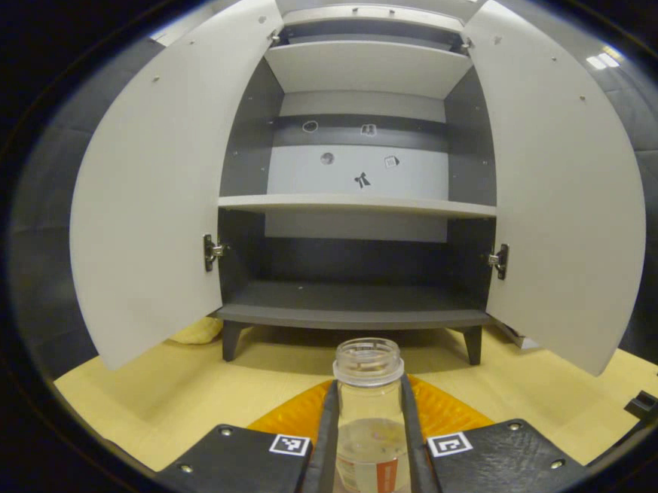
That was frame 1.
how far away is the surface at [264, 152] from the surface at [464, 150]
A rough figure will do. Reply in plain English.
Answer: In the real scene, the surface at [464, 150] and the surface at [264, 152] are separated by 51 cm, point to point.
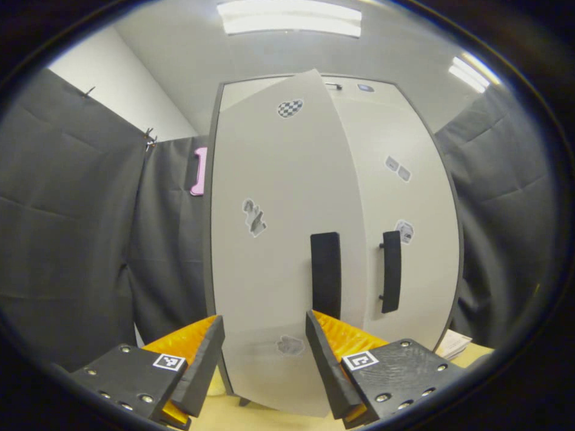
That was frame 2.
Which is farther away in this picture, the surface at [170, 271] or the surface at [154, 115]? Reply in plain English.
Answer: Depth comparison of the surface at [170, 271] and the surface at [154, 115]: the farther is the surface at [154, 115].
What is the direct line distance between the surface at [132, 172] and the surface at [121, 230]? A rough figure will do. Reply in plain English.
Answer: As the crow flies, the surface at [132, 172] to the surface at [121, 230] is 43 cm.
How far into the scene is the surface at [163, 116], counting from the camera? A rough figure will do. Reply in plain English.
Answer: The distance between the camera and the surface at [163, 116] comes out to 156 cm.
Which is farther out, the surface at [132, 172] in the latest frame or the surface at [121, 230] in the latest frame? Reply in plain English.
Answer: Of the surface at [132, 172] in the latest frame and the surface at [121, 230] in the latest frame, the one farther from the camera is the surface at [132, 172] in the latest frame.
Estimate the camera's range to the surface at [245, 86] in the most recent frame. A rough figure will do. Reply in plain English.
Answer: Seen from the camera, the surface at [245, 86] in the most recent frame lies at a depth of 39 cm.
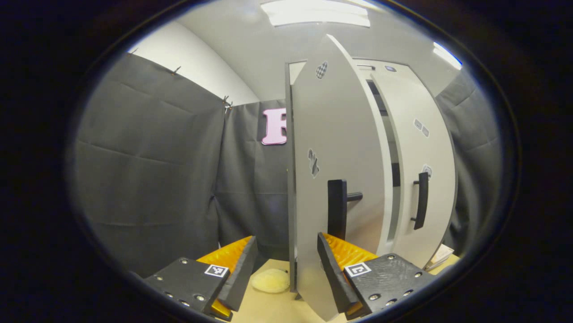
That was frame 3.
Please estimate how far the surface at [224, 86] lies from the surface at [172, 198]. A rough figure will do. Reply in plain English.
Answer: The actual distance between the surface at [224, 86] and the surface at [172, 198] is close to 175 cm.
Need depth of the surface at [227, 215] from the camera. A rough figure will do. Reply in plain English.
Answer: From the viewpoint of this photo, the surface at [227, 215] is 94 cm away.
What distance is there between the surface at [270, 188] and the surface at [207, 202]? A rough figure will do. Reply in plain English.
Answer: Measured in 3D, the distance from the surface at [270, 188] to the surface at [207, 202] is 48 cm.
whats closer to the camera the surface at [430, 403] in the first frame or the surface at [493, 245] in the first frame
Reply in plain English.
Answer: Comparing how far the surface at [430, 403] in the first frame and the surface at [493, 245] in the first frame are from the camera, the nearer is the surface at [430, 403] in the first frame.
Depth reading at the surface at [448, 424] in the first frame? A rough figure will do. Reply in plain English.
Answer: The image puts the surface at [448, 424] in the first frame at a depth of 7 cm.
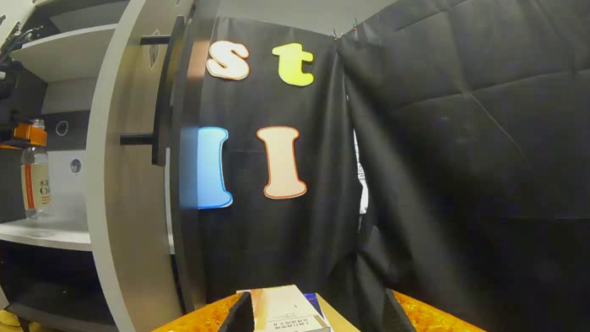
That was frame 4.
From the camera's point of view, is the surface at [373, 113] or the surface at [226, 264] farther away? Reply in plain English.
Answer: When the surface at [226, 264] and the surface at [373, 113] are compared by camera distance, the farther is the surface at [373, 113].
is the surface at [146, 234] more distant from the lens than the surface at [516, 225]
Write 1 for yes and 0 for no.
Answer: 0
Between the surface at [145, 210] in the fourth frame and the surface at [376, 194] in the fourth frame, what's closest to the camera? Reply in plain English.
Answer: Comparing how far the surface at [145, 210] in the fourth frame and the surface at [376, 194] in the fourth frame are from the camera, the nearer is the surface at [145, 210] in the fourth frame.
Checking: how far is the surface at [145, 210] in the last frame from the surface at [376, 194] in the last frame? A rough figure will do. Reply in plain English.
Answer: As the crow flies, the surface at [145, 210] in the last frame to the surface at [376, 194] in the last frame is 86 cm.
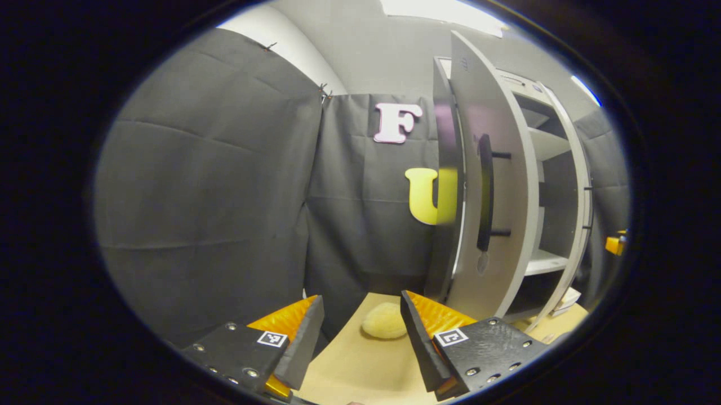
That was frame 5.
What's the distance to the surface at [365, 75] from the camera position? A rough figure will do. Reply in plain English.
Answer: The surface at [365, 75] is at a depth of 193 cm.
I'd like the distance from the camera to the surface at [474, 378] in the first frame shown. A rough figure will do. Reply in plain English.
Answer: The image puts the surface at [474, 378] in the first frame shown at a depth of 32 cm.
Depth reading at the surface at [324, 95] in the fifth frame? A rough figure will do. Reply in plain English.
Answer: The surface at [324, 95] in the fifth frame lies at roughly 111 cm from the camera.
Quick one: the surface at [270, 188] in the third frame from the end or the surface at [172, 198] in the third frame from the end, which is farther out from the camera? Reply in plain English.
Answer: In terms of distance to the camera, between the surface at [172, 198] in the third frame from the end and the surface at [270, 188] in the third frame from the end the larger belongs to the surface at [270, 188] in the third frame from the end.
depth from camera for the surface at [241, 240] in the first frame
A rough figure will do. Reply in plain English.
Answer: Seen from the camera, the surface at [241, 240] in the first frame lies at a depth of 48 cm.
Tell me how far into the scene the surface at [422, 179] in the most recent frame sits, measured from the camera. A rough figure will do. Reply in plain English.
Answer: The surface at [422, 179] in the most recent frame is at a depth of 90 cm.
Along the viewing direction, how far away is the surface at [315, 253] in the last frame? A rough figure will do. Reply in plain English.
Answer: Along the camera's viewing axis, the surface at [315, 253] in the last frame is 99 cm out.
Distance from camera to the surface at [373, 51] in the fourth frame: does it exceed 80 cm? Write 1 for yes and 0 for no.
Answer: 1
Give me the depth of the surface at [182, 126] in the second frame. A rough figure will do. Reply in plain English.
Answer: The range from the camera to the surface at [182, 126] in the second frame is 198 cm.
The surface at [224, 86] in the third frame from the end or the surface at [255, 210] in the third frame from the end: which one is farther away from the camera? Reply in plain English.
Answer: For the surface at [224, 86] in the third frame from the end versus the surface at [255, 210] in the third frame from the end, the deeper object is the surface at [224, 86] in the third frame from the end.
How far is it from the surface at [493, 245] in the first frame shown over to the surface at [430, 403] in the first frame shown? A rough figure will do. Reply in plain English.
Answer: Straight-line distance, the surface at [493, 245] in the first frame shown to the surface at [430, 403] in the first frame shown: 36 cm.
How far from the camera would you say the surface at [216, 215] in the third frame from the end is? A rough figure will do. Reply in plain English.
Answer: The distance between the camera and the surface at [216, 215] in the third frame from the end comes out to 92 cm.
